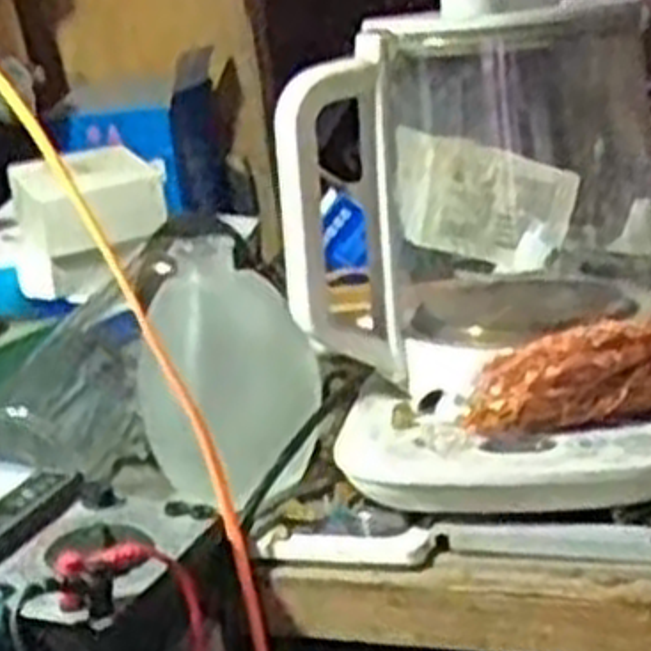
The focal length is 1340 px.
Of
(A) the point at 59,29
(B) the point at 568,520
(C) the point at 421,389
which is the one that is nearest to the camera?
(B) the point at 568,520

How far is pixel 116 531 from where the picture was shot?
1.950ft

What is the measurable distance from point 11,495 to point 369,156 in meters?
0.237

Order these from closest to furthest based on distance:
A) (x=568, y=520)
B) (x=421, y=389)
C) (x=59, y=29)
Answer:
(x=568, y=520) < (x=421, y=389) < (x=59, y=29)

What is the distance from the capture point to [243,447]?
65.4cm

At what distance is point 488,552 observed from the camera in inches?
22.82

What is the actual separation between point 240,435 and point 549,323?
165 mm

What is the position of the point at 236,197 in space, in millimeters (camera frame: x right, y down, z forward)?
(-75, -108, 1136)

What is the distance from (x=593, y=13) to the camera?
2.024 feet

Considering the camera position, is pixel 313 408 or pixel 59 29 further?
pixel 59 29

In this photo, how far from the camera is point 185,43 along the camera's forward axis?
1.122 meters

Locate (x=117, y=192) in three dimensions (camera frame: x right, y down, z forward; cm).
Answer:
(-13.5, -8.6, 86.7)

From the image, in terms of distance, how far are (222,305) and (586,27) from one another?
216 mm

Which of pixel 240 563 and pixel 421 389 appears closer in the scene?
pixel 240 563

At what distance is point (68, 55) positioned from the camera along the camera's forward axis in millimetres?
1125

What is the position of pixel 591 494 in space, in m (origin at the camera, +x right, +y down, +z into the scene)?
(0.113, 0.072, 0.578)

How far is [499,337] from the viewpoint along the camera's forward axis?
0.658m

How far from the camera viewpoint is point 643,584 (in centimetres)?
54.9

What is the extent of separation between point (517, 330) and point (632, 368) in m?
0.081

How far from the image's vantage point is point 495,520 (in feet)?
1.930

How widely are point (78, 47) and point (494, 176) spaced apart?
0.471 metres

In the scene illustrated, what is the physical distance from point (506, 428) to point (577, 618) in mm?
96

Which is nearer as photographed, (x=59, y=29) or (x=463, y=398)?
(x=463, y=398)
